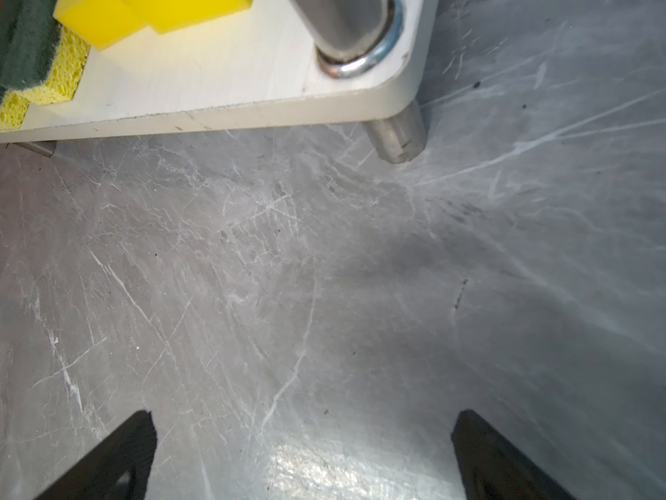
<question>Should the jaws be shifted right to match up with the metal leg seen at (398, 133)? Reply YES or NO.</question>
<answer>YES</answer>
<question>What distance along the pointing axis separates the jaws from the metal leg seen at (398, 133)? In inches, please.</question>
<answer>approx. 3.0in</answer>
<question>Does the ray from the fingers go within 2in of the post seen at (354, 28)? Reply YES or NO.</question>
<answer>NO</answer>
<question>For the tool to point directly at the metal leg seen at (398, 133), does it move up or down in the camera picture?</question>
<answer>up</answer>
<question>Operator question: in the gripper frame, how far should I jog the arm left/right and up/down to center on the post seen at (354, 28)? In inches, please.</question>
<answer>right by 0.6in, up by 4.1in</answer>
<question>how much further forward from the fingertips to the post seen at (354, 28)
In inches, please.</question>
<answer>approx. 1.7in</answer>
